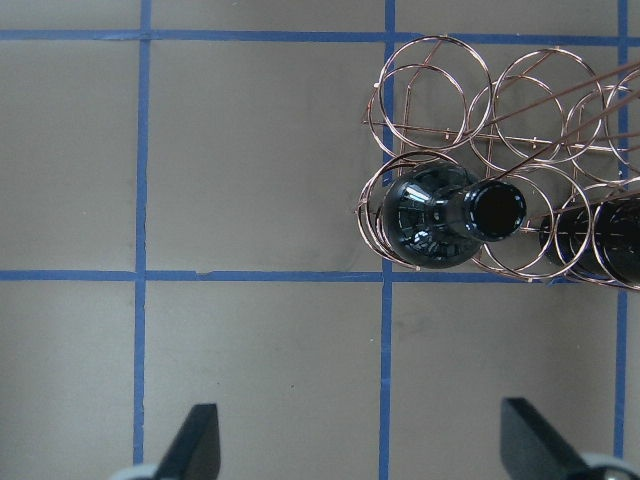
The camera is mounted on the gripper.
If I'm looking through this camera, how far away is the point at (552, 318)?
Its depth is about 464 millimetres.
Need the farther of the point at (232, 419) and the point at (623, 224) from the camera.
The point at (232, 419) is further.
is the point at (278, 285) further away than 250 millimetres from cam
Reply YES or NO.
YES.
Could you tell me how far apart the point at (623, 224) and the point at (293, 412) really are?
I'd say 334 millimetres.
